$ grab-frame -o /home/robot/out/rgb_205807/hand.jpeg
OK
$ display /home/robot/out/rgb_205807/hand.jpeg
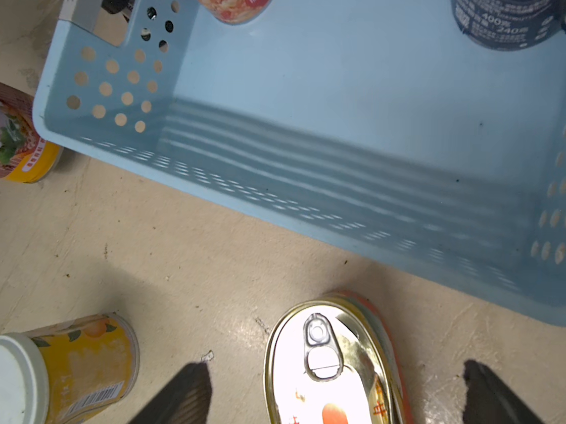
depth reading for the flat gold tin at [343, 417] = 17.5 centimeters.
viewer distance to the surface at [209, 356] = 26.3 centimeters.
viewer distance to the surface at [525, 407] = 7.2 centimeters.
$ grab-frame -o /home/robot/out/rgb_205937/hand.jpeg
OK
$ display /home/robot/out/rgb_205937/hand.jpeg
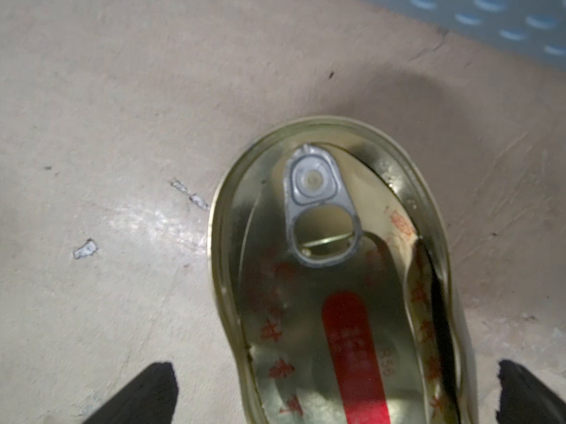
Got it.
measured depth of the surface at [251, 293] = 10.4 centimeters.
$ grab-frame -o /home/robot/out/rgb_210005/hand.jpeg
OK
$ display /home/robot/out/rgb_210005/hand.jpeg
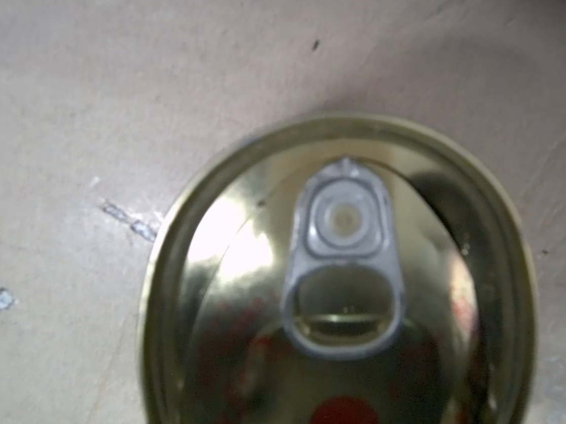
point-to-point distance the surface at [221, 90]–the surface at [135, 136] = 2.8 centimeters.
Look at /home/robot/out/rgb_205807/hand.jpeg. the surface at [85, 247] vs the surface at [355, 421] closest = The surface at [355, 421].
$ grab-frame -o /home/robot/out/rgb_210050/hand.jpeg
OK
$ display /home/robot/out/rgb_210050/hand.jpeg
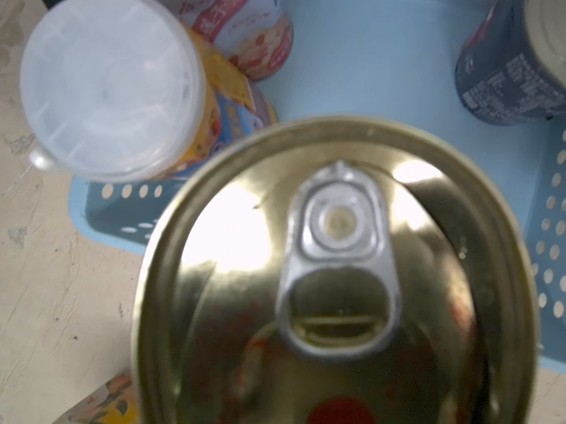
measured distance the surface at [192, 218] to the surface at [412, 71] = 22.7 centimeters.
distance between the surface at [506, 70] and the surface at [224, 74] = 14.6 centimeters.
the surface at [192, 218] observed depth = 7.6 centimeters.
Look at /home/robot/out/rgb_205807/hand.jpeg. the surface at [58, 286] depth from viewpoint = 33.4 centimeters.
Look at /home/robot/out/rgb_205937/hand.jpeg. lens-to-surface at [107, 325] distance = 16.5 centimeters.
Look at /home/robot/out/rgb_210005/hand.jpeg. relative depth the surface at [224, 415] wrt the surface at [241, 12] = -2.5 centimeters.
